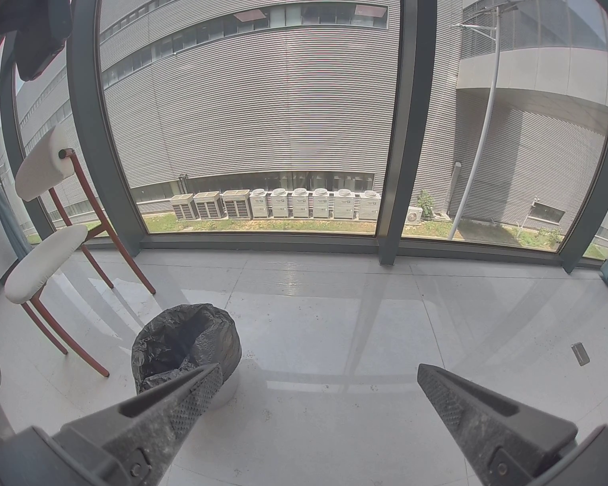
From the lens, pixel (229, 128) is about 92.8 cm away.
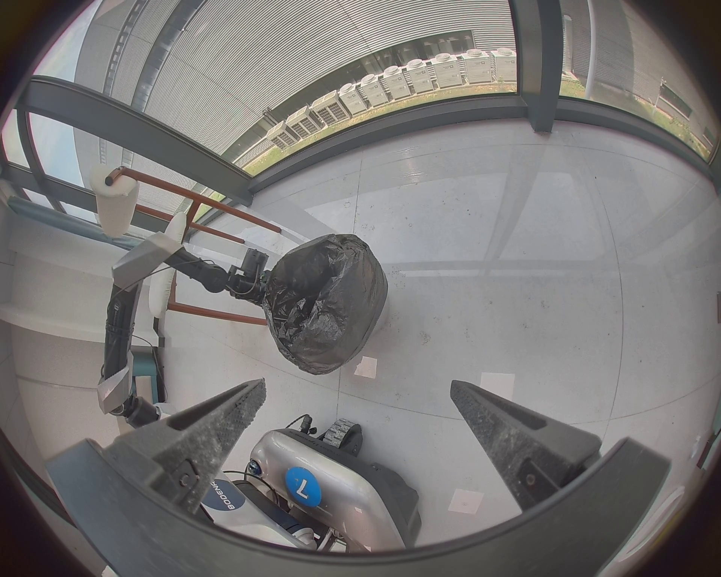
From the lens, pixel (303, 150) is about 78.4 cm away.
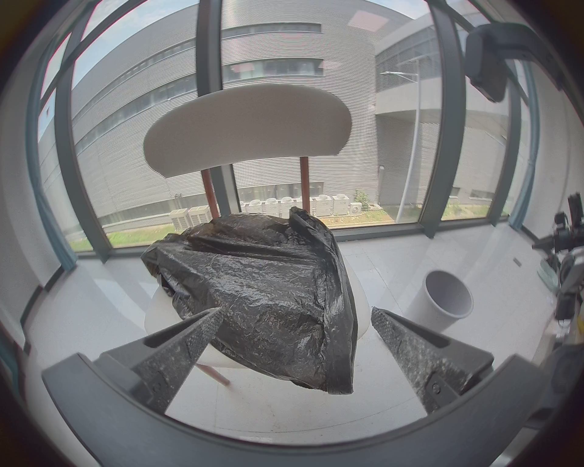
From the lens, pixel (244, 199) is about 89.7 cm away.
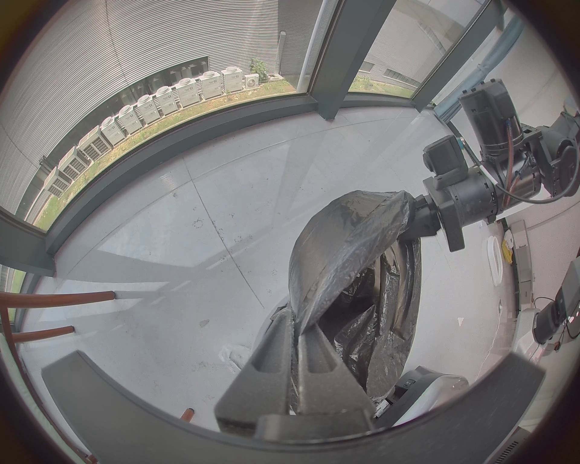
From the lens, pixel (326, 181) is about 54.5 cm away.
